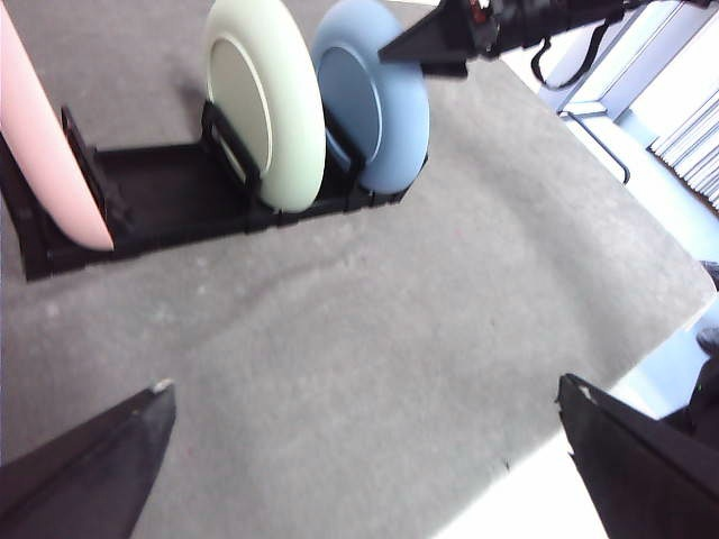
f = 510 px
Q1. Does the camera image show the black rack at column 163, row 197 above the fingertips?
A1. yes

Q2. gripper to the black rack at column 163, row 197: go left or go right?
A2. left

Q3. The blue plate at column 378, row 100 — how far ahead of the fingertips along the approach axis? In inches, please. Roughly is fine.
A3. 16

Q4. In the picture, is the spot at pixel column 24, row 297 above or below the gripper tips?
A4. above

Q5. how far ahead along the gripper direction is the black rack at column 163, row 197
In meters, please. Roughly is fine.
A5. 0.38

